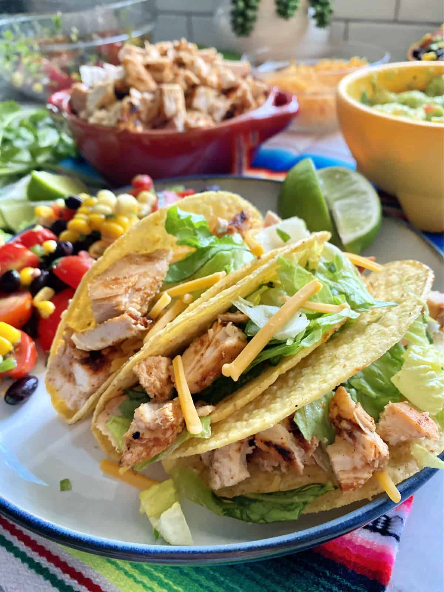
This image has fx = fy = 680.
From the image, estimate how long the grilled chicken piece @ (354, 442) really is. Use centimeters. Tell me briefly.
At full length, the grilled chicken piece @ (354, 442) measures close to 3.9cm.
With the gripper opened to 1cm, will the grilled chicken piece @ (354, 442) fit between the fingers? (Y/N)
N.
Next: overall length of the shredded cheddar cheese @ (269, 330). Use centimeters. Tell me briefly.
The estimate for the length of the shredded cheddar cheese @ (269, 330) is 5.3cm.
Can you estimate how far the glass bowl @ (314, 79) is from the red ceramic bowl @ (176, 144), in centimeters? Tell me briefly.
A string stretched from the red ceramic bowl @ (176, 144) to the glass bowl @ (314, 79) would measure 19.0cm.
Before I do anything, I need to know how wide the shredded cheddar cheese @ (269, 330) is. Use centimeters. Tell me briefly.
The estimated width of the shredded cheddar cheese @ (269, 330) is 0.5cm.
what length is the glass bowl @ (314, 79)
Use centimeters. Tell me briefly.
The length of the glass bowl @ (314, 79) is about 11.8cm.
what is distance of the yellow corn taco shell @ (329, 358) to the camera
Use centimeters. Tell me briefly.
The yellow corn taco shell @ (329, 358) lies at roughly 28.3cm from the camera.
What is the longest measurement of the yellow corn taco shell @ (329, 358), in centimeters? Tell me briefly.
The object referred to as the yellow corn taco shell @ (329, 358) is roughly 13.0cm long.
